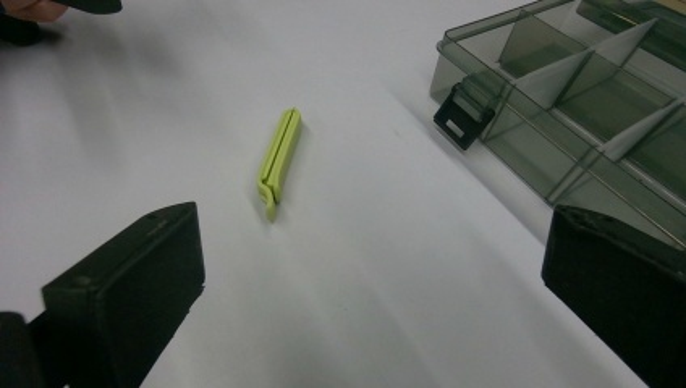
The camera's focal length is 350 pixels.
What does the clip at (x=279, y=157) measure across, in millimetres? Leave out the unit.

13

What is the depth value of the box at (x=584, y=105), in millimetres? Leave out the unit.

201

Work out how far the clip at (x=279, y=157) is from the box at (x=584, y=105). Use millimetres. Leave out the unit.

176

